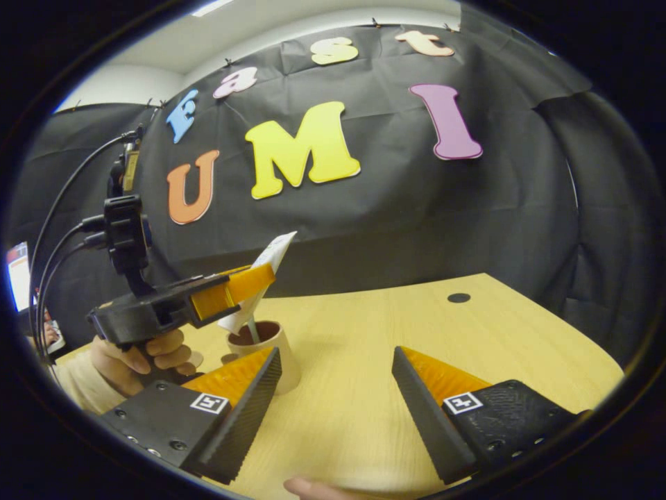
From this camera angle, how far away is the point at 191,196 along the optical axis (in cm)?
73.0

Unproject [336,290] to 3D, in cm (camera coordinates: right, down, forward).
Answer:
(1.1, 13.9, 65.9)

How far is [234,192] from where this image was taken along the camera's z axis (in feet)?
2.262

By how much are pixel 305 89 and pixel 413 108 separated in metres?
0.390

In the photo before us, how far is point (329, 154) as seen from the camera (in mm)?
597

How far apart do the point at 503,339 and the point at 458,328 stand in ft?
0.298

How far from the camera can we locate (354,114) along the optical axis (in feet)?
1.829

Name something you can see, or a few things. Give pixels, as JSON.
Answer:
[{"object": "beige cup", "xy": [267, 339]}]

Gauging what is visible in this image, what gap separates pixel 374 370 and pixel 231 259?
0.612m

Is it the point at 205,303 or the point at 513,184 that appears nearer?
the point at 205,303

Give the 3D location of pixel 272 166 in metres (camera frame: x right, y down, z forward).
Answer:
(-0.193, -0.306, 0.652)

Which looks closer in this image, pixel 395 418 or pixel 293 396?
pixel 395 418

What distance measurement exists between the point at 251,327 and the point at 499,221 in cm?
65.9

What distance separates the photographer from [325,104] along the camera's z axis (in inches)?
22.75

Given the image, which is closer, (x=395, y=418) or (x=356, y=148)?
(x=395, y=418)

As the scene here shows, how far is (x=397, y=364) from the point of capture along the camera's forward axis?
12.5 centimetres

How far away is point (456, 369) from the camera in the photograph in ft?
0.307

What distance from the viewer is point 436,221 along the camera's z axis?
55.3 cm
